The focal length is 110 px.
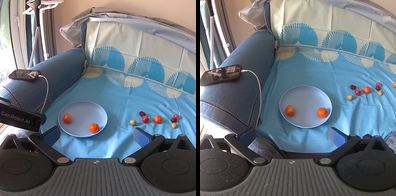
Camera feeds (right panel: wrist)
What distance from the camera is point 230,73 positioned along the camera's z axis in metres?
0.320

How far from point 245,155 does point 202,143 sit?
0.048m

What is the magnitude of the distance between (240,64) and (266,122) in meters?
0.238

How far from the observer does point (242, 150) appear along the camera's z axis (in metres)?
0.068

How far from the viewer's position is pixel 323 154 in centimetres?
33.1

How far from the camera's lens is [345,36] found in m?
0.655

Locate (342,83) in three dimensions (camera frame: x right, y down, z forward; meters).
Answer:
(0.225, -0.074, 0.542)

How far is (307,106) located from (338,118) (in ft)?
0.430

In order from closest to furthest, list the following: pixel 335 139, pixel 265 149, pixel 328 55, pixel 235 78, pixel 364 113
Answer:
pixel 335 139, pixel 265 149, pixel 235 78, pixel 364 113, pixel 328 55

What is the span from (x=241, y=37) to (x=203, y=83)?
83.5cm

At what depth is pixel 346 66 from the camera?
64.1 cm

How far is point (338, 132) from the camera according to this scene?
0.377 feet

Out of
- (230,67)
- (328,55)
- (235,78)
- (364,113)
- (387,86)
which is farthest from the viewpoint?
(328,55)

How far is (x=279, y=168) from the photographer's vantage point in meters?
0.053

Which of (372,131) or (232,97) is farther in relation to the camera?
(372,131)

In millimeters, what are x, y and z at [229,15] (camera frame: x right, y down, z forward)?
(-617, -767, 669)

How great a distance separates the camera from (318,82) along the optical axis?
547 millimetres

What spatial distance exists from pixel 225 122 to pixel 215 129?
82 millimetres

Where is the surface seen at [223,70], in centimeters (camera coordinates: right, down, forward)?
(-25.8, -9.7, 32.2)

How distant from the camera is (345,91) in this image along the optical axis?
50.6cm

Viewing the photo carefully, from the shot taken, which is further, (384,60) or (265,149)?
(384,60)

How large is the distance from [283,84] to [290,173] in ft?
1.574

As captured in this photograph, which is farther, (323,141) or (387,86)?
(387,86)
